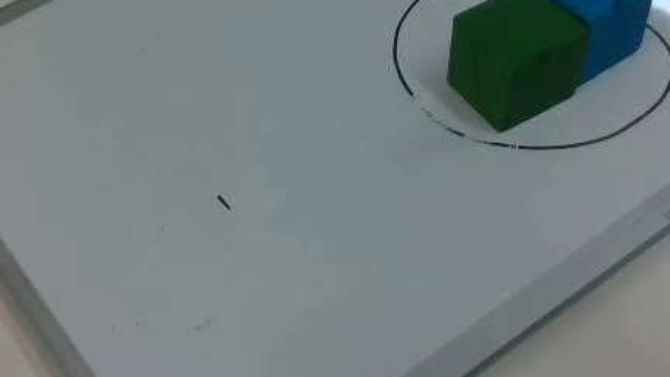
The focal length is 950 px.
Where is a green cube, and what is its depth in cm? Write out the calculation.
Position in the image: (518, 45)
Edges: (454, 86), (580, 23)
Size in pixels = sqrt((580 - 454)**2 + (86 - 23)**2) = 141 px
Physical size ~ 7.3 cm
Distance = focal length * physical size / size in pixels = 950 * 7.3 / 141 = 49.2 cm
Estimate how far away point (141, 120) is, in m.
0.554
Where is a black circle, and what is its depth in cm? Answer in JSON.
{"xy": [493, 143], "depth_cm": 51.2}
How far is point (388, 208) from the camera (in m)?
0.491
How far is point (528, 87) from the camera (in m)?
0.499
